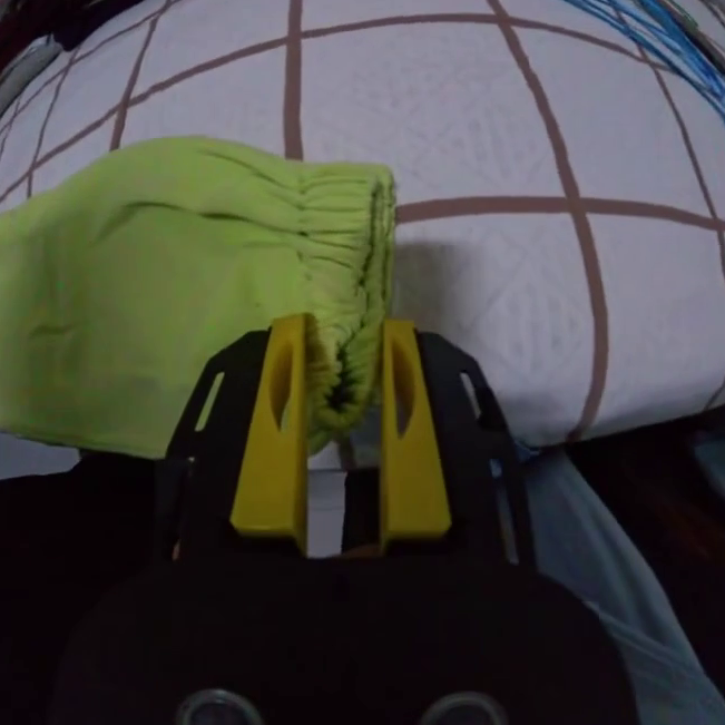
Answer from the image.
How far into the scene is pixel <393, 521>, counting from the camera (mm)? 61 mm
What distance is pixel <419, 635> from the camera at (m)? 0.04 m
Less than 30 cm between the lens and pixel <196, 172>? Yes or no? yes
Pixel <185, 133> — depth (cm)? 14 cm
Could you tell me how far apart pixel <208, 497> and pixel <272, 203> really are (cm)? 13 cm
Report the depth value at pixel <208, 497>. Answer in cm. 6 cm
